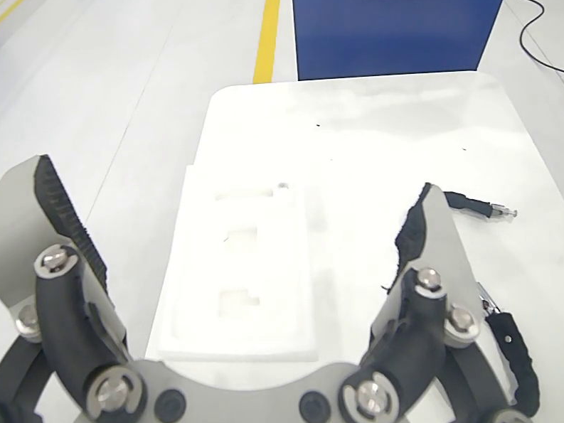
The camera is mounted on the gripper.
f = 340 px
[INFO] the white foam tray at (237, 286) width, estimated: 0.197 meters.
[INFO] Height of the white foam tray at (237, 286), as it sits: 0.039 meters.
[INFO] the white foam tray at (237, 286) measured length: 0.289 meters.
